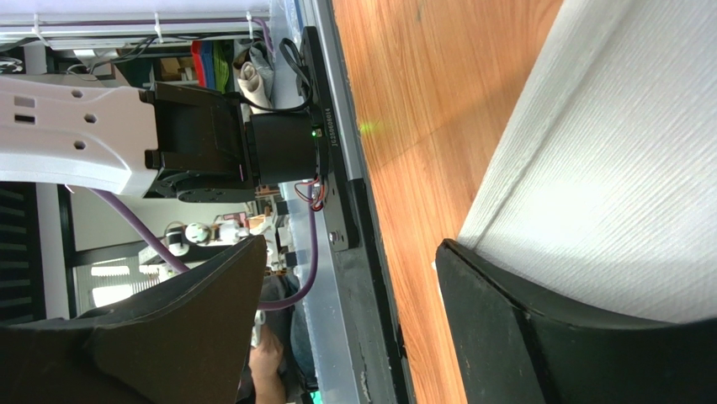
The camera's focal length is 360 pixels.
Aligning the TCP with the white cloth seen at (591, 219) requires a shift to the right.
